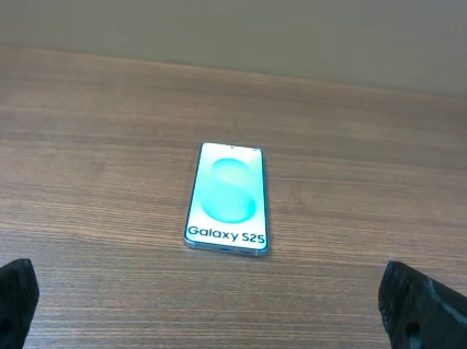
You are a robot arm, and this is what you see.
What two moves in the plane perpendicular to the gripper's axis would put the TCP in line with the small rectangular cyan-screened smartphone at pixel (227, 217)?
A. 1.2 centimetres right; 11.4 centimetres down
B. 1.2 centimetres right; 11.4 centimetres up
A
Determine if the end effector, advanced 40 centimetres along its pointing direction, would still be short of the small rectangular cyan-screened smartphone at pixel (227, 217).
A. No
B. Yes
A
